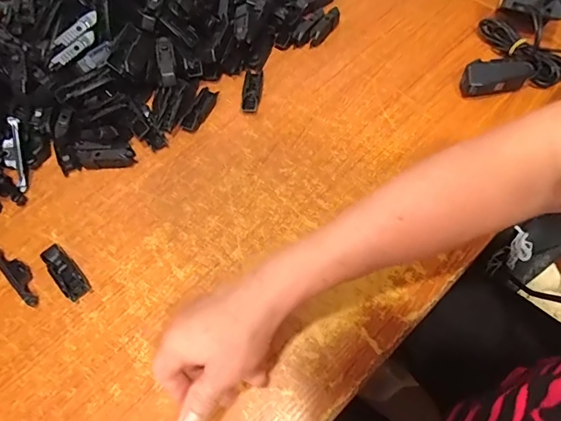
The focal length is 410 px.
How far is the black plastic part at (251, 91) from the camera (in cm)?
51.4
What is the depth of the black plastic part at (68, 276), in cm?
41.7
